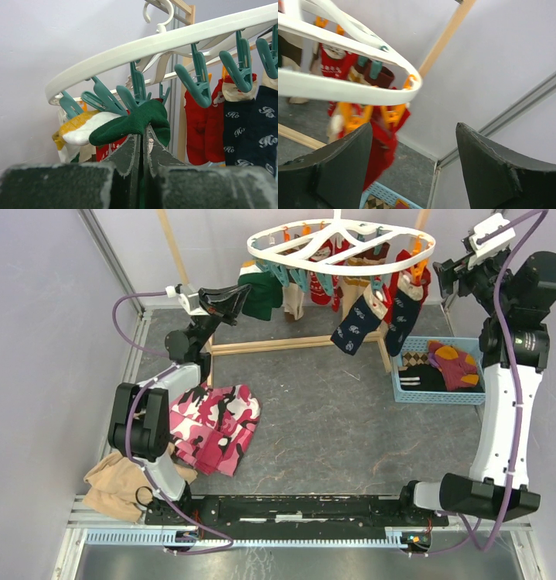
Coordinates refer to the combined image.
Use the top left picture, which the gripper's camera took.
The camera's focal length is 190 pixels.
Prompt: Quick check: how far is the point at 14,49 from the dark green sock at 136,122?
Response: approximately 0.369m

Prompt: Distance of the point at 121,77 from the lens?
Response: approximately 0.636m

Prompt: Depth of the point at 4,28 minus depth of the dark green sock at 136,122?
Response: approximately 0.230m

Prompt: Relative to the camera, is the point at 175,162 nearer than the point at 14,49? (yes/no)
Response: yes

